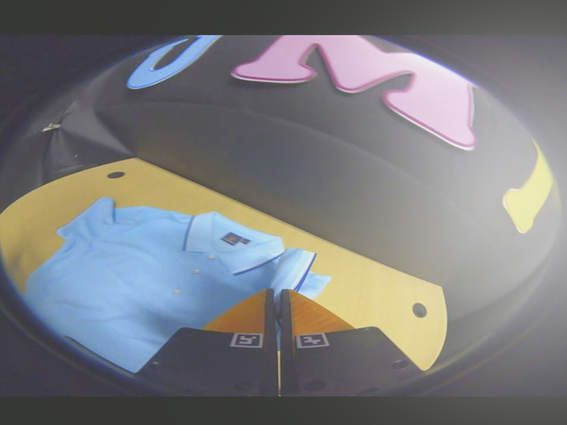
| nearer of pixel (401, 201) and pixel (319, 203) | pixel (401, 201) |
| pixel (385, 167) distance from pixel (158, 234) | 382 mm |
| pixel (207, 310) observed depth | 169 mm |
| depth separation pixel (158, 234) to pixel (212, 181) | 167 mm |
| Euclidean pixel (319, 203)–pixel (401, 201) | 157 mm |
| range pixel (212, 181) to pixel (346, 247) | 369 mm |
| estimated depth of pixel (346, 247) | 392 mm |
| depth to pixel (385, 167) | 231 mm |
